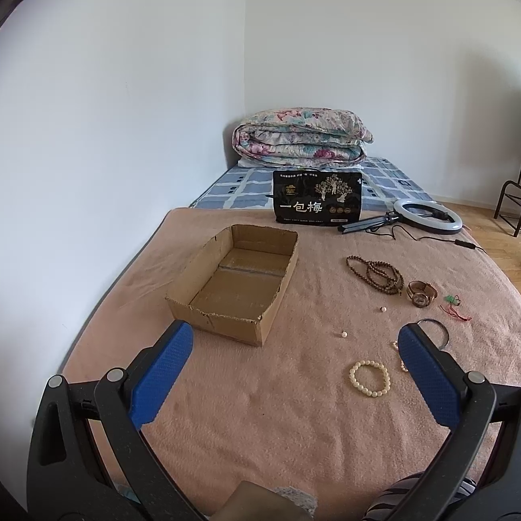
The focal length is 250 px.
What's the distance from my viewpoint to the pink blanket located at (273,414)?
That's 26 cm.
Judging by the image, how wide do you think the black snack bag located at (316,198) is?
I'd estimate 15 cm.
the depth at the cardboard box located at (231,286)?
I'd estimate 46 cm.
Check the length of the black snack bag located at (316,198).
It's about 23 cm long.
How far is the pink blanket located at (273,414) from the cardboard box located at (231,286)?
roughly 26 cm
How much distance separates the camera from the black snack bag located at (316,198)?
Around 64 cm.
